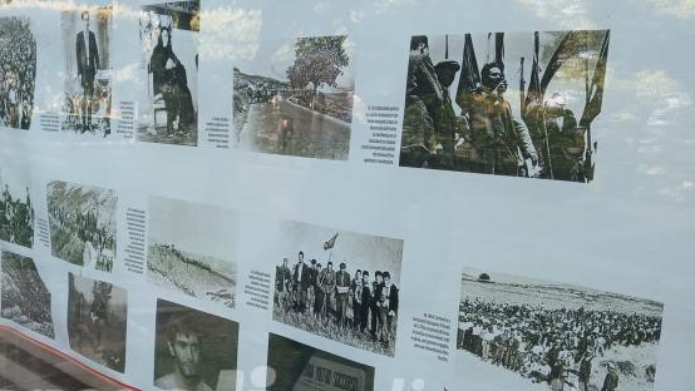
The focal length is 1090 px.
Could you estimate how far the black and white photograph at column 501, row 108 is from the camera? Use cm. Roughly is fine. 147
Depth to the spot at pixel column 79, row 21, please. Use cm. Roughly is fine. 205
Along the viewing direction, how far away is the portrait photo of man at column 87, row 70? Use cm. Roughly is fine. 204
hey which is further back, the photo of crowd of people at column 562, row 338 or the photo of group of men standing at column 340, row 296 photo of group of men standing
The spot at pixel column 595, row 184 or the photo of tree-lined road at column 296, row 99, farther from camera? photo of tree-lined road at column 296, row 99
